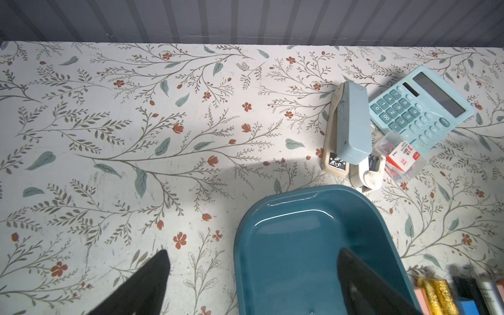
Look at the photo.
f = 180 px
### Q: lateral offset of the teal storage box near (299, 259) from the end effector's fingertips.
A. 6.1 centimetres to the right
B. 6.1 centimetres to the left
A

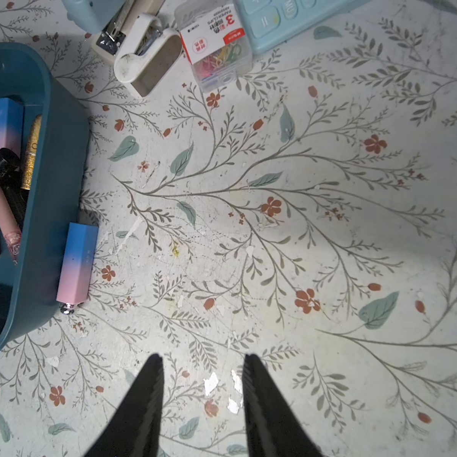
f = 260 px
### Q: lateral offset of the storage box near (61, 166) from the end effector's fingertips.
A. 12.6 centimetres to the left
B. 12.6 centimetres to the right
A

